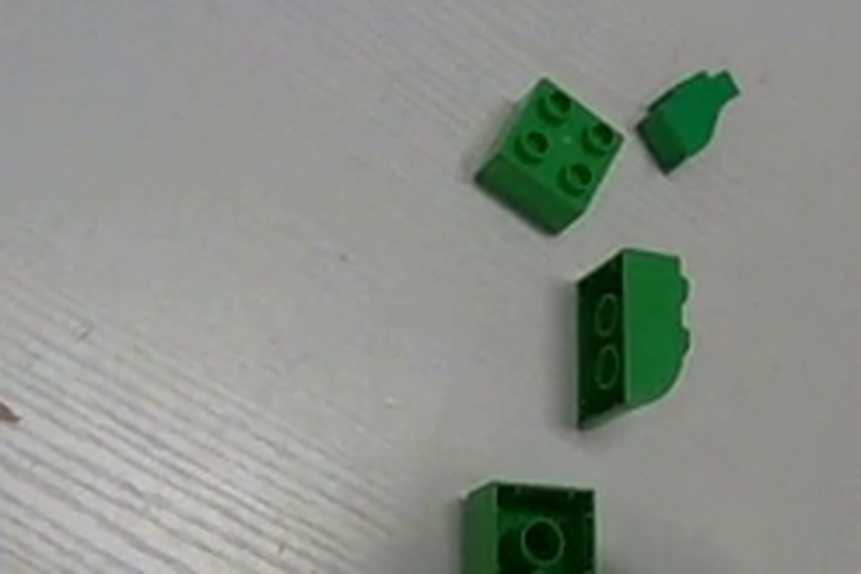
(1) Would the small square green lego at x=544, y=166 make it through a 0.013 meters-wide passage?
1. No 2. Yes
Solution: 1
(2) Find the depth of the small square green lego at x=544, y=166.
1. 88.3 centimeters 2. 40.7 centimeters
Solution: 2
